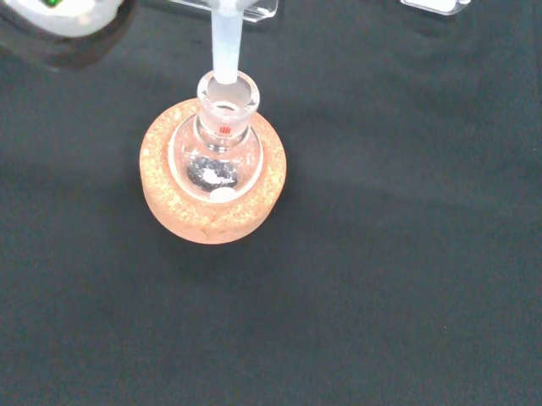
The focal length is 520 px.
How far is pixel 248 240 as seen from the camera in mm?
296

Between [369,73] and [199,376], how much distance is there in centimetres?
22.3

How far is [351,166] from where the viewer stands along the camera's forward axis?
0.326 meters

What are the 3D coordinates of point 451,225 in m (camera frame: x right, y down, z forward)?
(0.112, 0.014, 0.326)

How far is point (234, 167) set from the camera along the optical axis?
0.869ft

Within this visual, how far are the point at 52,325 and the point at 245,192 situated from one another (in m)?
0.117

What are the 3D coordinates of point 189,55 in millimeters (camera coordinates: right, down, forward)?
(-53, -94, 329)

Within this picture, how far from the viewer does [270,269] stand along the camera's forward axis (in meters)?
0.293

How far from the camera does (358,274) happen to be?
11.91 inches

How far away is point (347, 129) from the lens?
0.334 m

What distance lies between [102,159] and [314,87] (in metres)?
0.141

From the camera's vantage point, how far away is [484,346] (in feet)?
0.996

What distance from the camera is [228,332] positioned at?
0.277 meters

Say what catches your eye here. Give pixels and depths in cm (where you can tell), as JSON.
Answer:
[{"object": "flask", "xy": [218, 161], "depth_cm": 25.9}, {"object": "funnel stem", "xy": [224, 42]}, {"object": "cork ring", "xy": [212, 216]}]

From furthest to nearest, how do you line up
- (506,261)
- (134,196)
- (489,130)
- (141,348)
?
1. (489,130)
2. (506,261)
3. (134,196)
4. (141,348)

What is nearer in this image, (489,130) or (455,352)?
(455,352)

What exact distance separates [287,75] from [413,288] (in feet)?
0.514

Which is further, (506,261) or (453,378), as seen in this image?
(506,261)
